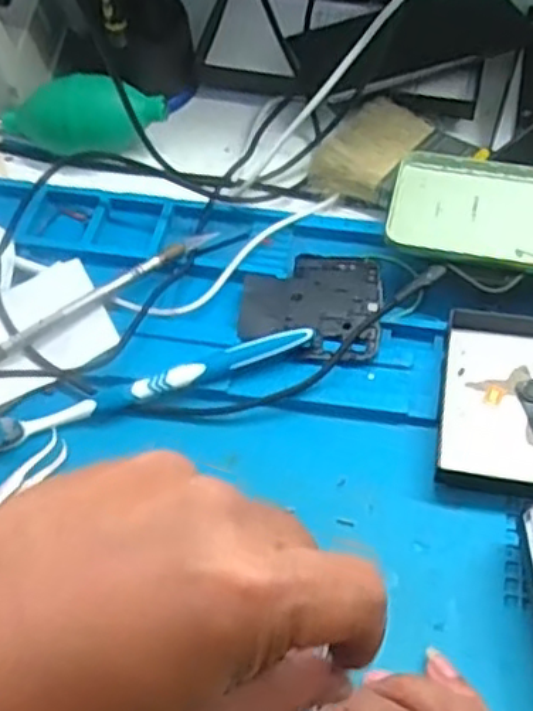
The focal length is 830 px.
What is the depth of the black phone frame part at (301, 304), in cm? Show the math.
Opposite edges: (239, 302), (383, 302)
Real size ≈ 8.0 cm
Apparent size = 383 - 239 = 144 px
Distance = focal length * real size / apparent size = 830 * 8.0 / 144 = 46.1 cm
